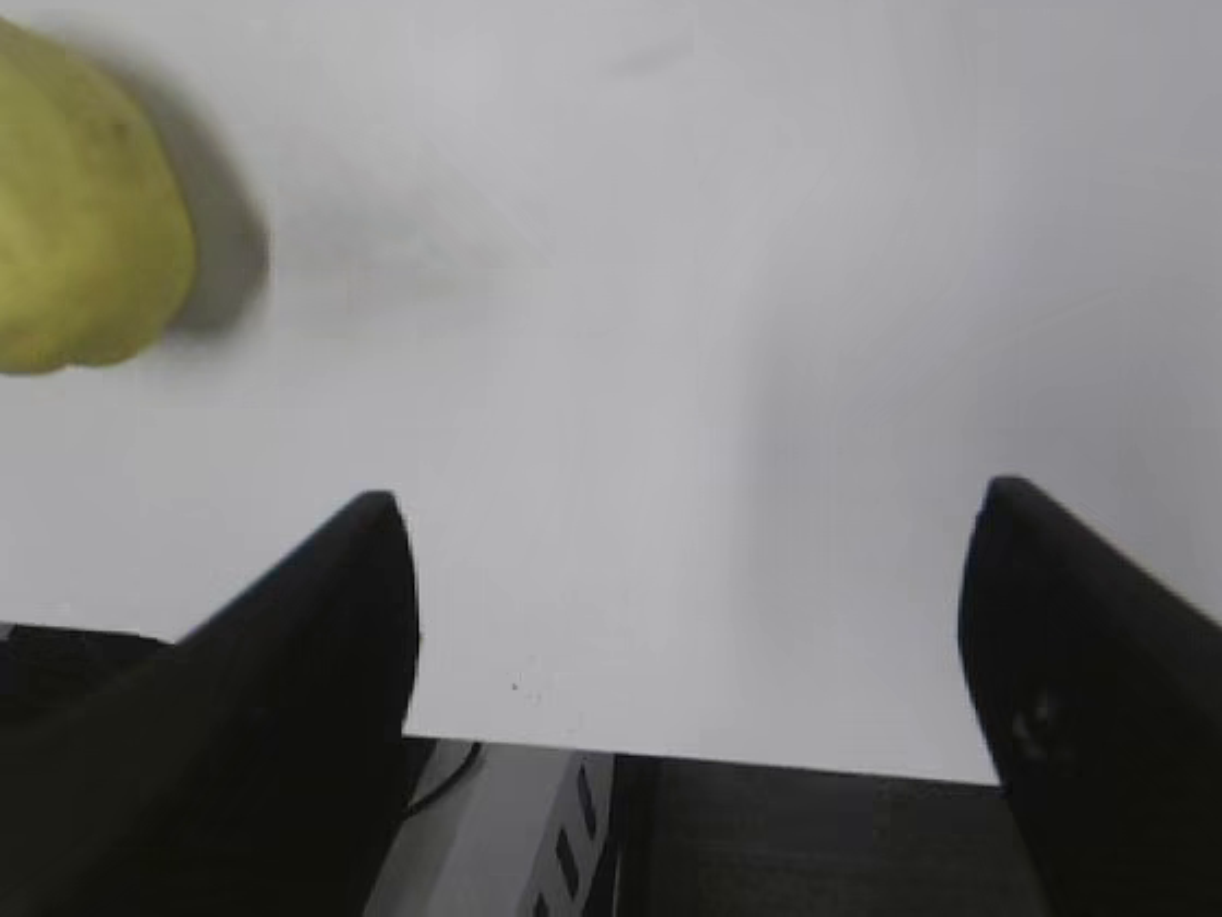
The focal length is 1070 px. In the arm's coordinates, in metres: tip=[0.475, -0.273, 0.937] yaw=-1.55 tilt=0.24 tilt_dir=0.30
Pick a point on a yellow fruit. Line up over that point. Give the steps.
Yellow fruit: at (84, 197)
Where the gripper would land: (722, 334)
Offset right in the picture ≈ -0.129 m
Offset up in the picture ≈ 0.037 m
Picture right, in the arm's axes = (cos(yaw), sin(yaw)) = (cos(-1.55), sin(-1.55)) = (0.021, -1.000)
Picture up, in the arm's axes = (-sin(yaw), cos(yaw)) = (1.000, 0.021)
Move = offset right * picture right + offset up * picture up = -0.129 * (0.021, -1.000) + 0.037 * (1.000, 0.021) = (0.034, 0.130) m
Goal = tip + move = (0.475, -0.273) + (0.034, 0.130) = (0.509, -0.143) m
Length of the move = sqrt(0.034^2 + 0.130^2) = 0.134 m
Already lined up (within 0.02 m)? 0.134 >= 0.02, so no
